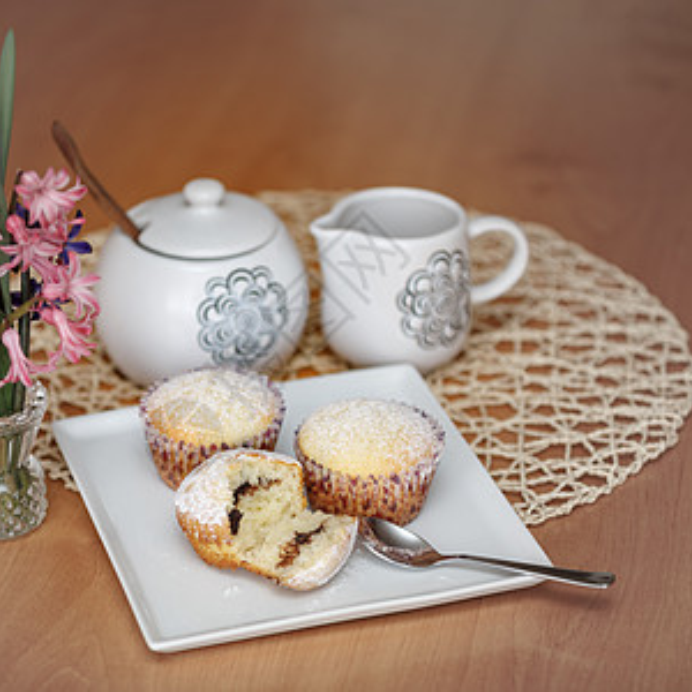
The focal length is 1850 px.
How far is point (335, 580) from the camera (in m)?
0.822
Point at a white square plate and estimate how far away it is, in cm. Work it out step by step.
Location: (257, 600)
Endpoints: (100, 531), (524, 531)
Size in pixels = 524 − 100 = 424 px
Actual size ≈ 19.4 cm
Depth = focal length × actual size ÷ size in pixels = 1850 × 19.4 ÷ 424 = 84.6 cm
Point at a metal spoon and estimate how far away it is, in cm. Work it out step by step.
Location: (427, 557)
Endpoints: (360, 536), (610, 584)
Size in pixels = √((610 − 360)² + (584 − 536)²) = 255 px
Actual size ≈ 11.5 cm
Depth = focal length × actual size ÷ size in pixels = 1850 × 11.5 ÷ 255 = 83.4 cm
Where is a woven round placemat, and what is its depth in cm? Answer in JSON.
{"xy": [508, 381], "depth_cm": 98.7}
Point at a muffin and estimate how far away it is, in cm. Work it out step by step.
Location: (261, 520)
Endpoints: (183, 480), (344, 561)
Size in pixels = √((344 − 183)² + (561 − 480)²) = 180 px
Actual size ≈ 8.0 cm
Depth = focal length × actual size ÷ size in pixels = 1850 × 8.0 ÷ 180 = 82.2 cm
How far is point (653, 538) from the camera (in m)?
0.857
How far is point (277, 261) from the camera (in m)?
0.954
